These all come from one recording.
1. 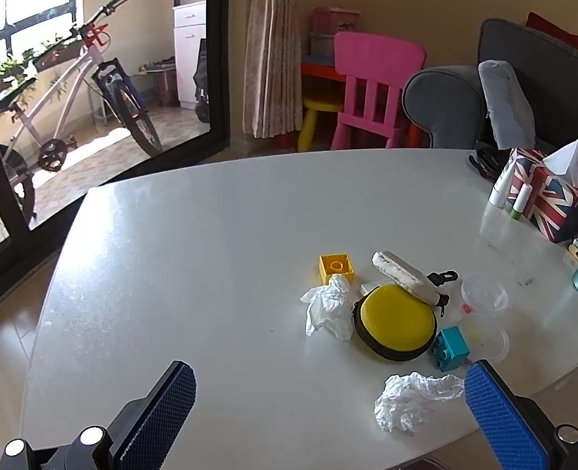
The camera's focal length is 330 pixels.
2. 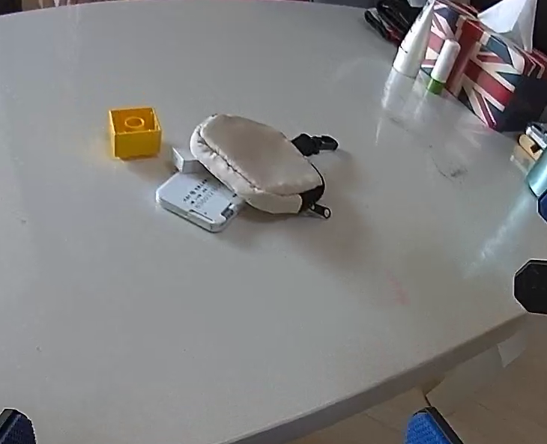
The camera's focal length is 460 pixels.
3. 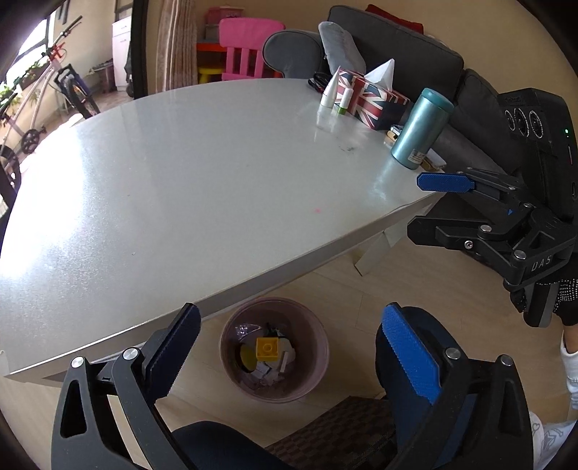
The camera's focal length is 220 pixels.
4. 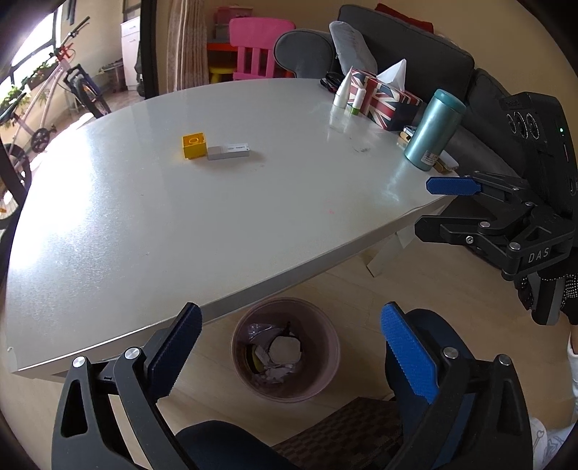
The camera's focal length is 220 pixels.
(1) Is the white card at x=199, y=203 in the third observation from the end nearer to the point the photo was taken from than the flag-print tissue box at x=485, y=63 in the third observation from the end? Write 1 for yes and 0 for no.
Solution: 1
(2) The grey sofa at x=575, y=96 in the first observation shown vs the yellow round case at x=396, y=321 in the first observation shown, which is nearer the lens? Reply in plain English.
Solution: Depth-wise, of the grey sofa at x=575, y=96 in the first observation shown and the yellow round case at x=396, y=321 in the first observation shown, the nearer is the yellow round case.
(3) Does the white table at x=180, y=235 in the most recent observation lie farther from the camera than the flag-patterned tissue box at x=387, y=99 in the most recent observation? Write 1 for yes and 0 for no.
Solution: 0
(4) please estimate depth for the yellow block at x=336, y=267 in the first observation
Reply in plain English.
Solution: The yellow block at x=336, y=267 in the first observation appears at a camera distance of 35.4 centimeters.
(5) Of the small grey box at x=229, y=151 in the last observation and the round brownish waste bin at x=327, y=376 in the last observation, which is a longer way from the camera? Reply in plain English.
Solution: Of the small grey box at x=229, y=151 in the last observation and the round brownish waste bin at x=327, y=376 in the last observation, the camera is farther from the round brownish waste bin.
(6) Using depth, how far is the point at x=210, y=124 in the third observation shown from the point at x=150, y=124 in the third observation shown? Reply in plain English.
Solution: A straight line from the point at x=210, y=124 in the third observation shown to the point at x=150, y=124 in the third observation shown would be 12.1 centimeters long.
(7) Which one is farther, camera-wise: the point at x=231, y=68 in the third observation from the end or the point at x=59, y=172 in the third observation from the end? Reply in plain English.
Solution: Between the point at x=231, y=68 in the third observation from the end and the point at x=59, y=172 in the third observation from the end, the one lying at greater depth is the point at x=231, y=68 in the third observation from the end.
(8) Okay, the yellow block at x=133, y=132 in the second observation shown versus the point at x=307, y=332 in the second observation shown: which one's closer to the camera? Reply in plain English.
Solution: Depth-wise, of the yellow block at x=133, y=132 in the second observation shown and the point at x=307, y=332 in the second observation shown, the nearer is the point at x=307, y=332 in the second observation shown.
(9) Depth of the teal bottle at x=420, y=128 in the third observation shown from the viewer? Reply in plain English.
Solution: The teal bottle at x=420, y=128 in the third observation shown sits 30.2 centimeters from the camera.
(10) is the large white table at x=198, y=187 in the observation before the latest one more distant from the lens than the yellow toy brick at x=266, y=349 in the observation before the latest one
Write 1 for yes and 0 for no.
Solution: 0
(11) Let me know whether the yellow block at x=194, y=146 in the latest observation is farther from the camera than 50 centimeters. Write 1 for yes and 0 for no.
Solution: 0
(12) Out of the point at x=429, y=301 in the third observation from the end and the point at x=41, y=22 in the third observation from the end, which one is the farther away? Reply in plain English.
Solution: As for the point at x=429, y=301 in the third observation from the end and the point at x=41, y=22 in the third observation from the end, the farther away is the point at x=41, y=22 in the third observation from the end.
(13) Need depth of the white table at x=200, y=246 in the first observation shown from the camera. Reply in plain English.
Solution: The white table at x=200, y=246 in the first observation shown appears at a camera distance of 41.4 centimeters.
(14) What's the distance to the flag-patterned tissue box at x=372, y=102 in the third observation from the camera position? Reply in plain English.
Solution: Seen from the camera, the flag-patterned tissue box at x=372, y=102 in the third observation lies at a depth of 39.7 centimeters.
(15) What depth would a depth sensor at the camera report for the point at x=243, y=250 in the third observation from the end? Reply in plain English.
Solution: The depth of the point at x=243, y=250 in the third observation from the end is 26.7 centimeters.
